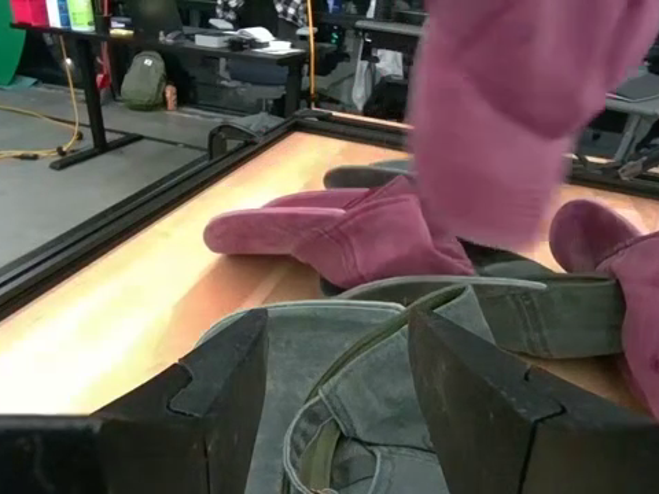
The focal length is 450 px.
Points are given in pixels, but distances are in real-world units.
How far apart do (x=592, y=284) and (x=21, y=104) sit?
528.0cm

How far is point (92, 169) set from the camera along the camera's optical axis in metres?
3.056

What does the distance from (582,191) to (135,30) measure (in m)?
2.800

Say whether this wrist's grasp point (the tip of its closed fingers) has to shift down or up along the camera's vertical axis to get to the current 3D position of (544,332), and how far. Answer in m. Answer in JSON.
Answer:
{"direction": "down", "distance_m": 0.039}

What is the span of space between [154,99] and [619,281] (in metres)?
5.068

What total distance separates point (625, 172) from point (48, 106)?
16.357 ft

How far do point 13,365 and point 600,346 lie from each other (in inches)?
15.79

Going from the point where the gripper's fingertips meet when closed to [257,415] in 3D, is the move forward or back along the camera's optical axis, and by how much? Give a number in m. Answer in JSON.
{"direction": "back", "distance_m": 0.019}

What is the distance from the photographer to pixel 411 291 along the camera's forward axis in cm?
29.9

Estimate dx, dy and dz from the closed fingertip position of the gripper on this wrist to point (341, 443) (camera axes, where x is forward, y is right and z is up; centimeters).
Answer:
(13.3, 0.3, -8.8)

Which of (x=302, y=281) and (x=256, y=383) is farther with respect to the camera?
(x=302, y=281)

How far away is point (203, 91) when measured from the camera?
15.008ft

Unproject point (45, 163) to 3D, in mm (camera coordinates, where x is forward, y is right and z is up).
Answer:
(3062, -2043, 598)

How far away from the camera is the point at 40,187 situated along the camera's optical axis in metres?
2.725

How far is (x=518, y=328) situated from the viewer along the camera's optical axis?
31.3 cm

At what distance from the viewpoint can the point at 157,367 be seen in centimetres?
29.7

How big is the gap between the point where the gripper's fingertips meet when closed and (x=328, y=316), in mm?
146

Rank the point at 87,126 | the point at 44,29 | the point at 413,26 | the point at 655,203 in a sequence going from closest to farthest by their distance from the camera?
the point at 655,203
the point at 413,26
the point at 44,29
the point at 87,126

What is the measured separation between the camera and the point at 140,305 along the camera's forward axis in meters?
0.350

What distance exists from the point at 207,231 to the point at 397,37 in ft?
3.801

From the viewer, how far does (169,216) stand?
1.583 ft

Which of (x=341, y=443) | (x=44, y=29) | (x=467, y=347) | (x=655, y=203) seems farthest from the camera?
(x=44, y=29)

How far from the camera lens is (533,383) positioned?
0.070 m

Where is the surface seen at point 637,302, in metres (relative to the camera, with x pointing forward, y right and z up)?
(0.291, 0.195, -0.036)

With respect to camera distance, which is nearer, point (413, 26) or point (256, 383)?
point (256, 383)

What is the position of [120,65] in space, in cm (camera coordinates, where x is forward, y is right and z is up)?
(468.3, -227.6, 197.4)

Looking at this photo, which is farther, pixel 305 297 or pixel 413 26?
pixel 413 26
